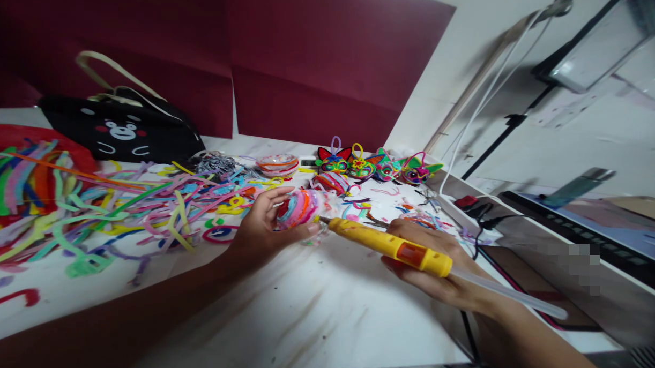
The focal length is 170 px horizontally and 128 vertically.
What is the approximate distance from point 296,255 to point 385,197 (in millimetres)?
318

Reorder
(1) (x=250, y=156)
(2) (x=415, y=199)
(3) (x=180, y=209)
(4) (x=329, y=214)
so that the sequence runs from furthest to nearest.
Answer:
(1) (x=250, y=156)
(2) (x=415, y=199)
(3) (x=180, y=209)
(4) (x=329, y=214)

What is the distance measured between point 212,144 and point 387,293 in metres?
0.688

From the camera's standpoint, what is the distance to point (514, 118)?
51.1 cm

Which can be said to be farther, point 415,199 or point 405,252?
point 415,199

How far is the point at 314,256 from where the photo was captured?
26.6 cm

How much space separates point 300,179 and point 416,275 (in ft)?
1.380

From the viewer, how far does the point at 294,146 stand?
57.9 centimetres

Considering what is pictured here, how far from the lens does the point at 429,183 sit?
1.985ft

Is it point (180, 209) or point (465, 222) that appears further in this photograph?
point (465, 222)

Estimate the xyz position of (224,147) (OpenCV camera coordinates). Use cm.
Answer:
(-35.1, -16.6, 58.4)

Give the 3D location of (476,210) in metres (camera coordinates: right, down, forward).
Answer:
(0.362, 0.087, 0.397)

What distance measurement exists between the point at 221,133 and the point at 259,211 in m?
0.474

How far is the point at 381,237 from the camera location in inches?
5.37

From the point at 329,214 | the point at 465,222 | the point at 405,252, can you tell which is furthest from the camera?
the point at 465,222

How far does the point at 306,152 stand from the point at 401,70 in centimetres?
41.0

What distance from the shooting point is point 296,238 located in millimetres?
169

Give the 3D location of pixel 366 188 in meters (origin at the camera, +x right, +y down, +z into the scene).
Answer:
(0.122, 0.018, 0.518)

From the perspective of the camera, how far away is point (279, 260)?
9.86 inches

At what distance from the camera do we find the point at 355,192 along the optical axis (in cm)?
45.1

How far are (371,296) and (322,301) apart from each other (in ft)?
0.224

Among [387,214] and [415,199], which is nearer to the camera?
[387,214]

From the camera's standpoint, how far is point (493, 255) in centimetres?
32.0
